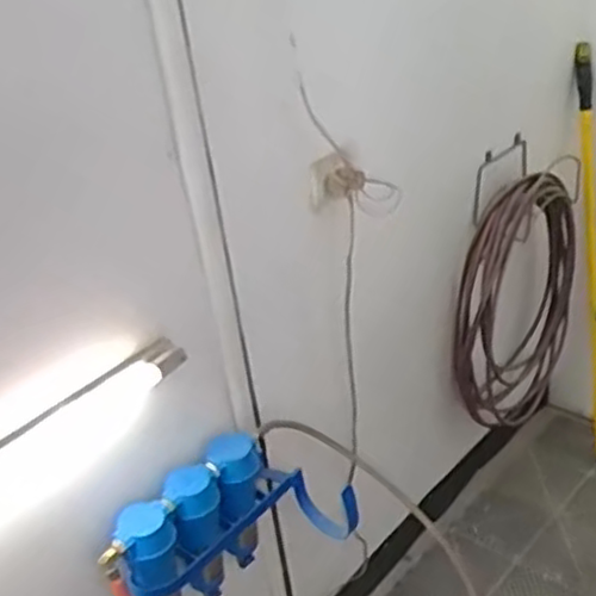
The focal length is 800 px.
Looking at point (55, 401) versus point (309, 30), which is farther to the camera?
point (309, 30)

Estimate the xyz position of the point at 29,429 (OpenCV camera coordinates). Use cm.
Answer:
(-33.8, 16.9, 102.5)

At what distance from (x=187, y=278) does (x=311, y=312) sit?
293mm

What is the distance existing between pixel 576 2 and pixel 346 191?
0.915 meters

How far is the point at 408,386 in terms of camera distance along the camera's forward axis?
1752mm

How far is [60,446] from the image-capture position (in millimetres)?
1054

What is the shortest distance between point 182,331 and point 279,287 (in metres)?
0.223

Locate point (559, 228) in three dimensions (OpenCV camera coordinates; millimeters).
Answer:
(674, -174, 2082)

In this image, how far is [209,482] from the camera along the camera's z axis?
124.0 centimetres

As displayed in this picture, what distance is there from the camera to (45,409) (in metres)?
1.047

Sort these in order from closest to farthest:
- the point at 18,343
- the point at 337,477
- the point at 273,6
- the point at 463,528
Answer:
the point at 18,343 < the point at 273,6 < the point at 337,477 < the point at 463,528

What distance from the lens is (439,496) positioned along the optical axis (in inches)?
82.52

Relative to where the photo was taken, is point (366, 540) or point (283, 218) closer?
point (283, 218)

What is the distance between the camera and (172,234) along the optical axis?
1.194 meters

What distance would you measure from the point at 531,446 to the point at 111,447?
1538mm

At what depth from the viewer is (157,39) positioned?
3.589 feet

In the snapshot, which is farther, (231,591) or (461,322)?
(461,322)

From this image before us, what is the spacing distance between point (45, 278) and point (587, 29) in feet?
4.845

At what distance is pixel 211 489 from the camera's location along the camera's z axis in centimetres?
124.0

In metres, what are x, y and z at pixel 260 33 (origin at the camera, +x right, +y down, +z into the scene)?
(-0.049, -0.359, 1.207)

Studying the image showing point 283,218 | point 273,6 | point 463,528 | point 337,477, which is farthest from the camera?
point 463,528

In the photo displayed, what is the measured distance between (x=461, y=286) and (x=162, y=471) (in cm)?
91.3

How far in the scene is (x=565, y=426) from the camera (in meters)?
2.294
